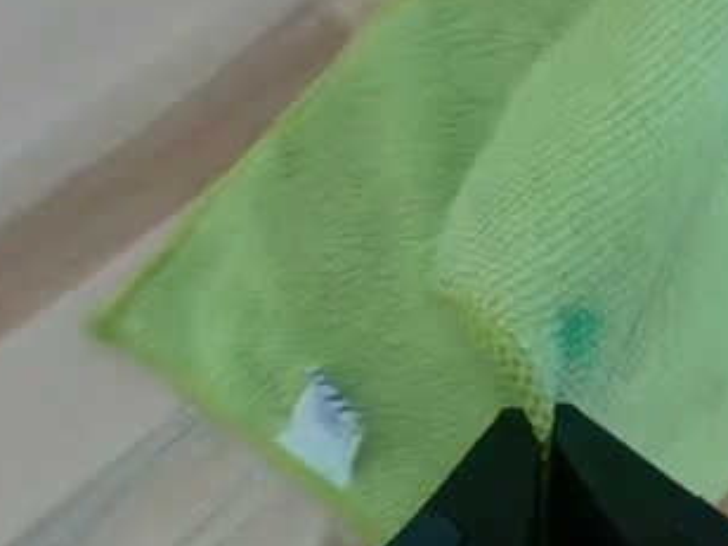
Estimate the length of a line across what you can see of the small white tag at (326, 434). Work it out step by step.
True span ≈ 1.8 cm
Opposite edges: (304, 466), (349, 401)
Span in pixels = √((349 - 304)² + (466 - 401)²) = 79 px
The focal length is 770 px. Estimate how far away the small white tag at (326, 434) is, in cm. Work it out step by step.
Distance = focal length × true span / span in pixels = 770 × 1.8 / 79 = 17.5 cm
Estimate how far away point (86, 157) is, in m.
0.205
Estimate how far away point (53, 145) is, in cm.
20.7
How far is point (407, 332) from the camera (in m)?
0.184
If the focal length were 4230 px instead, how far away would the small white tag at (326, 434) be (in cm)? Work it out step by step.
Distance = focal length × true span / span in pixels = 4230 × 1.8 / 79 = 96.4 cm
